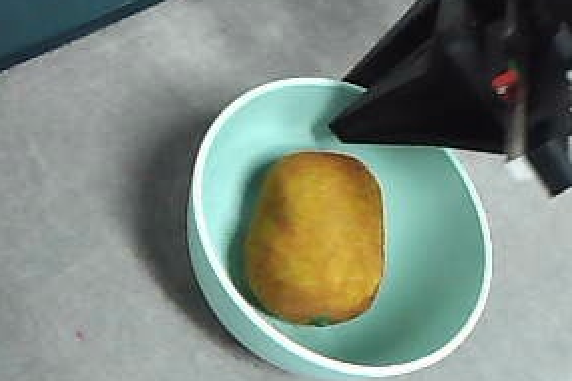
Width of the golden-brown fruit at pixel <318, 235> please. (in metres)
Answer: Maybe 0.052 metres.
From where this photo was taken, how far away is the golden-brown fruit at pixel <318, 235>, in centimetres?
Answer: Around 33.6 centimetres.
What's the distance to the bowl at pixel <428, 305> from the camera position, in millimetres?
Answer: The camera is 359 millimetres from the bowl at pixel <428, 305>.
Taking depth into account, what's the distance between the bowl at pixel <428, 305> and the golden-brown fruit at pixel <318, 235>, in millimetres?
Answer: approx 56 millimetres
